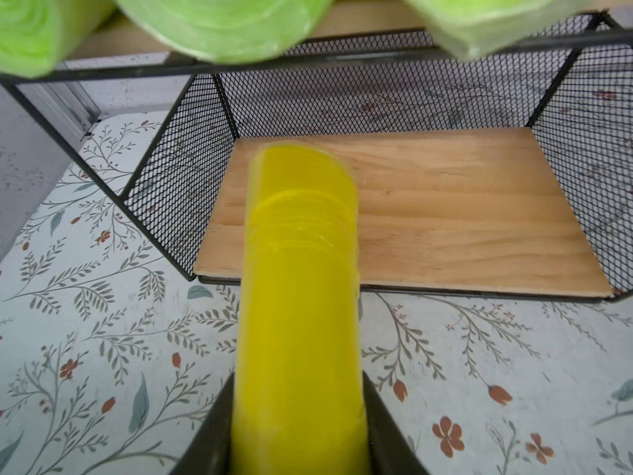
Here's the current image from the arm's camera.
Check which of point (438,282) and point (381,110) is farther from the camera.
Point (381,110).
Which one is closer to the lens, point (225,460) or point (480,188), in this image?
Point (225,460).
Checking: how far is point (16,126) from my camera right now?
323 millimeters.
Depth estimate for point (617,460), please.
142 millimeters.
Depth of point (575,227) from the viewer?
194 millimeters.
